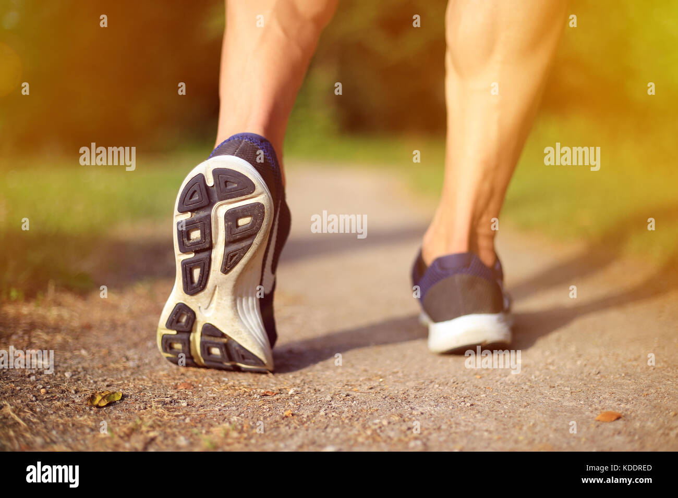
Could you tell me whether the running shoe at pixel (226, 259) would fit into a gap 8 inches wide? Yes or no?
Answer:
Yes.
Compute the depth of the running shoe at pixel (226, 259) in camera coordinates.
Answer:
31.0 inches.
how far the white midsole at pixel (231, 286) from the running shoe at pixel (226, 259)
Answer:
1.0 inches.
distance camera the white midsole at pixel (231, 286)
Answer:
31.4 inches.
